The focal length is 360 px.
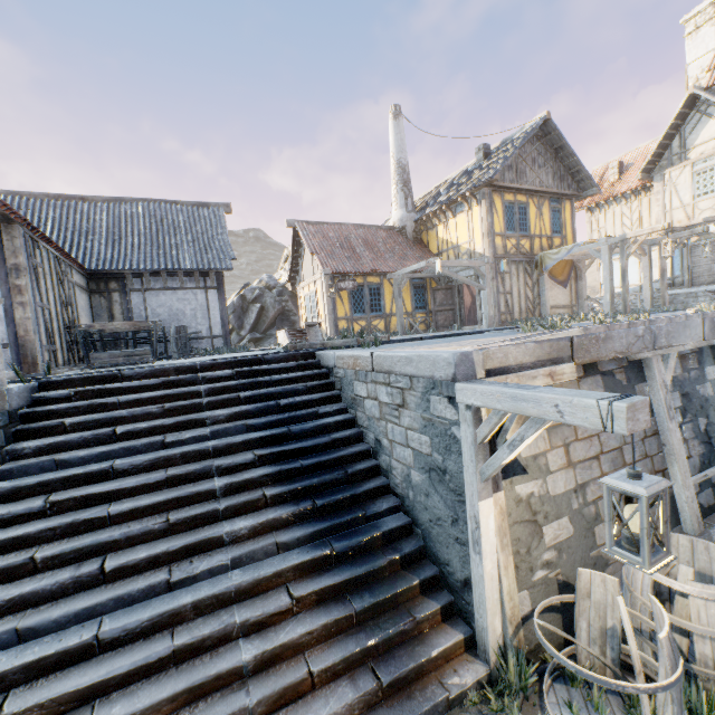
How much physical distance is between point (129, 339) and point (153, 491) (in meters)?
7.65

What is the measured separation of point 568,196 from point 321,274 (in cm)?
1251

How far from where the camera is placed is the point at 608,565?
4281mm

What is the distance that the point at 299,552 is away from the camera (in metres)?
4.12

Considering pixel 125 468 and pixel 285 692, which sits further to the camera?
pixel 125 468

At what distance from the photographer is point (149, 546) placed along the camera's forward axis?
12.8ft

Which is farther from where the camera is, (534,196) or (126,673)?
(534,196)

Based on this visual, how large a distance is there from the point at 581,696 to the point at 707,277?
2128 cm

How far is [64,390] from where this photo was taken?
5305 millimetres

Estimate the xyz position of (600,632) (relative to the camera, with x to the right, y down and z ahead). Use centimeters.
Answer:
(235, 266, 345)

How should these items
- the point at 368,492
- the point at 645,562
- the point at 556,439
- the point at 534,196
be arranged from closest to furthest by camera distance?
the point at 645,562, the point at 556,439, the point at 368,492, the point at 534,196

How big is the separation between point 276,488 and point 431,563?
212 centimetres

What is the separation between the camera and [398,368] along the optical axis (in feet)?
14.4

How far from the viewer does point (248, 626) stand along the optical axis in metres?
3.49

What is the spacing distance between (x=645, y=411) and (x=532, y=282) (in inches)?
628

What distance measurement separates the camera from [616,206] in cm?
2145

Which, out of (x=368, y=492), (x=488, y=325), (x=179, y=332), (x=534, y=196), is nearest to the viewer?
(x=368, y=492)

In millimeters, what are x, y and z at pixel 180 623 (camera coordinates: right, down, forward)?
(-1712, 2577, 3457)

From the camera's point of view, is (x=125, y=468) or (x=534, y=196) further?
(x=534, y=196)

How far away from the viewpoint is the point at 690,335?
545 centimetres

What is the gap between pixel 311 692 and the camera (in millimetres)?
3244

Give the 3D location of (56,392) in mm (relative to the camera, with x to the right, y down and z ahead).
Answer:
(-4379, 512, 5199)

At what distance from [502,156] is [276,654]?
58.5 ft
